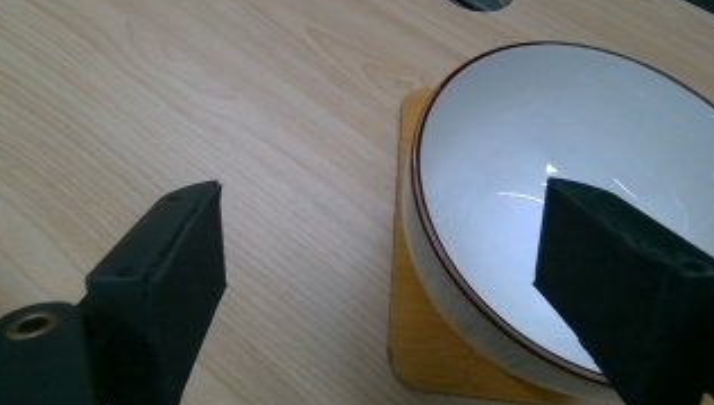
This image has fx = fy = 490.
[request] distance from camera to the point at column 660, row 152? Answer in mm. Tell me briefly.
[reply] Close to 172 mm.
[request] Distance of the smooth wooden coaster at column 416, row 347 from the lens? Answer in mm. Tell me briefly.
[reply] Estimated at 181 mm.
